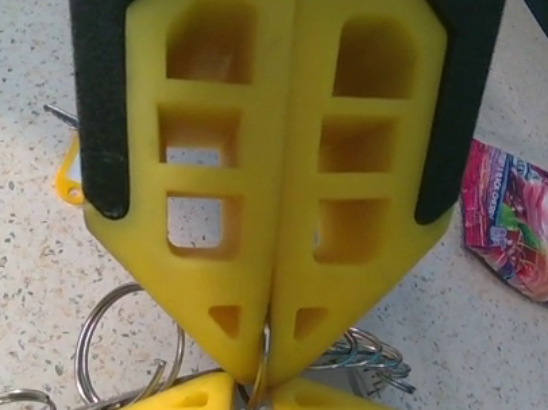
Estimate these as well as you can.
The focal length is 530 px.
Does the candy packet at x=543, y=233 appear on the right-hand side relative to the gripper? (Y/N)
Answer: Y
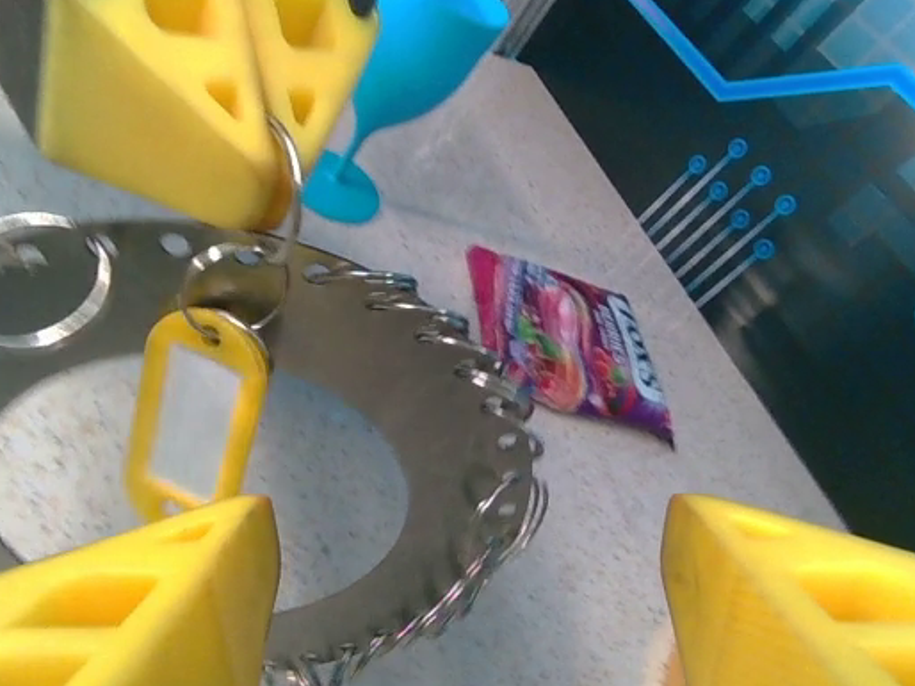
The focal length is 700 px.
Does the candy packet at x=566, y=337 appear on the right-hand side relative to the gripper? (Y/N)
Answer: Y
